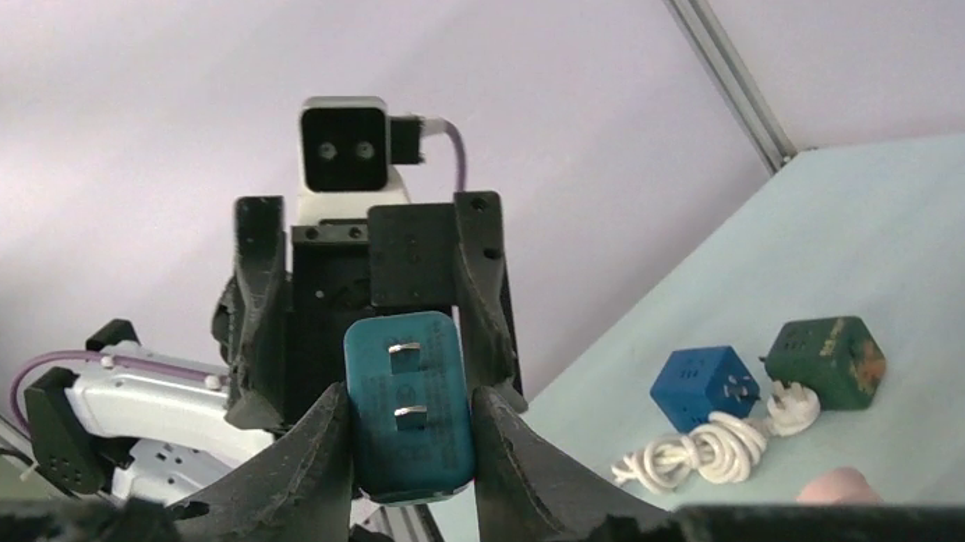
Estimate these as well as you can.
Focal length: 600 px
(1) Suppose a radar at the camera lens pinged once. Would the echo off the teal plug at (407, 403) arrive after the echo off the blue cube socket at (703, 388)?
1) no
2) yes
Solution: 1
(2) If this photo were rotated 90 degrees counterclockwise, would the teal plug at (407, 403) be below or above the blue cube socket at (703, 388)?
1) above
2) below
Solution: 2
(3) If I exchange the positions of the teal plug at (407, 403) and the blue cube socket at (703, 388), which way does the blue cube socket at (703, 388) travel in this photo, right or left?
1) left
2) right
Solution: 1
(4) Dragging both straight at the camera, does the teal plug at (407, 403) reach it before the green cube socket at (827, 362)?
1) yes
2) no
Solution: 1
